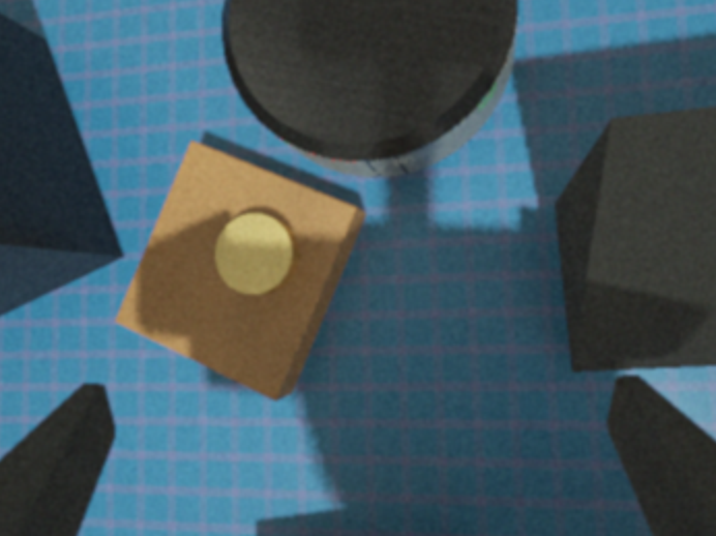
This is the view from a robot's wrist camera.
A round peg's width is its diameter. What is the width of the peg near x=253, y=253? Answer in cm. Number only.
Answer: 2
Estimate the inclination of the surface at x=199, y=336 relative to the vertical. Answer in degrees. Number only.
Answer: 90
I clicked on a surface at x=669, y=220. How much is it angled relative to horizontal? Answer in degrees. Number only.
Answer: 64
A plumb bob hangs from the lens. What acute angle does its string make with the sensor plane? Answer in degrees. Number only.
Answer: 79
